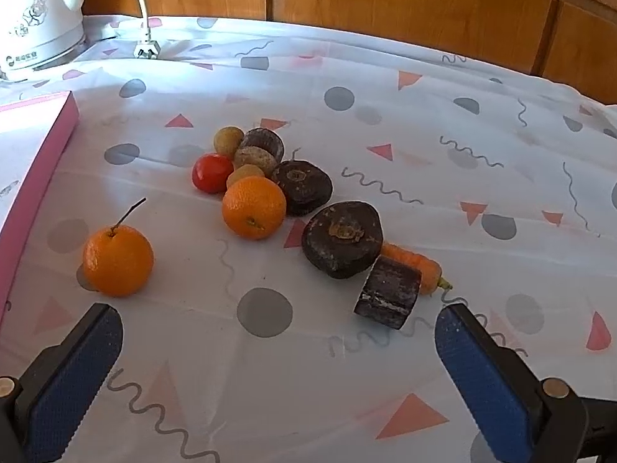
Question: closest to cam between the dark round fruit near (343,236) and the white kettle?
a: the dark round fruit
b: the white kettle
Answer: a: the dark round fruit

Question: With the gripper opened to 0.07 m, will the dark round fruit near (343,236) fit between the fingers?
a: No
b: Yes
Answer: b: Yes

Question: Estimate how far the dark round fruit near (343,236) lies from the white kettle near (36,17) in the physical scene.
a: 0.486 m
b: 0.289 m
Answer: a: 0.486 m

